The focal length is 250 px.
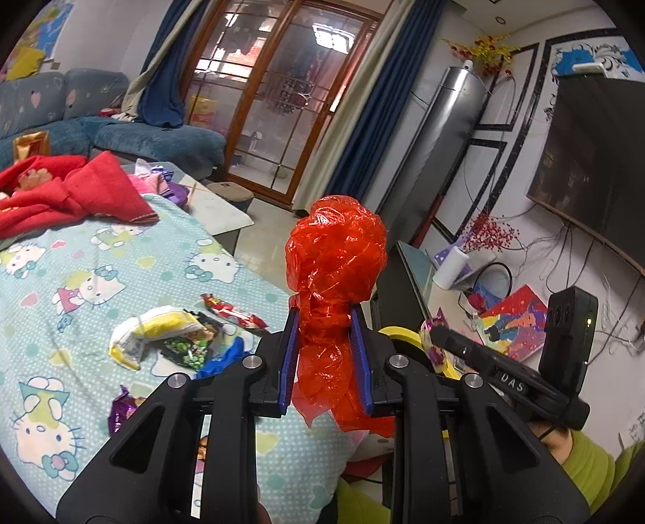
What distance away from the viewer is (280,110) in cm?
208.0

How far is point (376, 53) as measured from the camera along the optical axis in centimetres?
146.2

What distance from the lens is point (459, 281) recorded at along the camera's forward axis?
1122mm

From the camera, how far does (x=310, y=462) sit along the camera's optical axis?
0.181m

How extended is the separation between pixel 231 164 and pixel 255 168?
27.4 cm

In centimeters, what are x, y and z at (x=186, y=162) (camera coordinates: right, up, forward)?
(-97.8, 67.9, 150.8)

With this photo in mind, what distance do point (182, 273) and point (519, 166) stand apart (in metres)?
1.565

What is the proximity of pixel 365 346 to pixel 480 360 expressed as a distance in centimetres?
13.6

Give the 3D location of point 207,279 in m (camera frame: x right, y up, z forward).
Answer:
(-0.177, -0.036, 0.354)

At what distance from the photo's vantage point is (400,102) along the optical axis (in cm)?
166.1

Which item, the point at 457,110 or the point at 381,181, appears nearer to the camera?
the point at 457,110

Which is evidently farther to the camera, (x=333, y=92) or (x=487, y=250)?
(x=333, y=92)

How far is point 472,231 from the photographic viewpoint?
1046mm

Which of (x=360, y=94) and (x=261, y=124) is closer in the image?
(x=360, y=94)

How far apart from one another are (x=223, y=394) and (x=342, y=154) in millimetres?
2008

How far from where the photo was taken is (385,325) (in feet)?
3.729

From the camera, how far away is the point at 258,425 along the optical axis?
0.665 ft

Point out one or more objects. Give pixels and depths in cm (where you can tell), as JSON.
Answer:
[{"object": "crumpled red plastic bag", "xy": [334, 258], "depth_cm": 10.5}, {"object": "green sleeve", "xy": [584, 460]}, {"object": "red wrapper", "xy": [234, 312], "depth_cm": 30.6}, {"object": "green snack packet", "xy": [187, 348], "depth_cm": 23.5}, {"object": "red cloth", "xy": [76, 189]}, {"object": "purple foil wrapper", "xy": [427, 342], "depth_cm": 21.3}]
